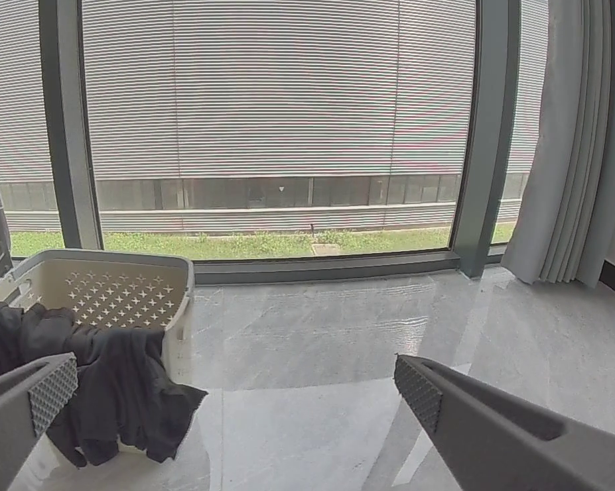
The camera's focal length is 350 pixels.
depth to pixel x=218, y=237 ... 123.7 centimetres.
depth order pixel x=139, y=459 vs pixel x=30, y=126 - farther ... Pixel x=30, y=126.
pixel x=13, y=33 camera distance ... 71.7 centimetres.
